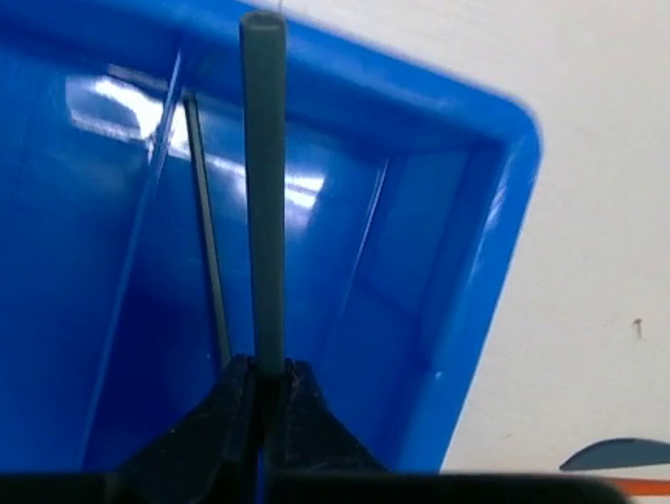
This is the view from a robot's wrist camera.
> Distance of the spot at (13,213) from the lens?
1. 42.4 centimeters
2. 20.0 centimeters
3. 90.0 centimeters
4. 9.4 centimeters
2. 20.0 centimeters
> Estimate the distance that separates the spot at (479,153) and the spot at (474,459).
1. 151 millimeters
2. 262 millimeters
1. 151 millimeters
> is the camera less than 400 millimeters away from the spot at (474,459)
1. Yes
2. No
1. Yes
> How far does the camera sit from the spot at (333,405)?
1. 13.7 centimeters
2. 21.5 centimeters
2. 21.5 centimeters
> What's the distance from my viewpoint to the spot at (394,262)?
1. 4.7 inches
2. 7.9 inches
2. 7.9 inches
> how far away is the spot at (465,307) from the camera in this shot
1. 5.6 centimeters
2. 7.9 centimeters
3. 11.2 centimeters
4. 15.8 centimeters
4. 15.8 centimeters
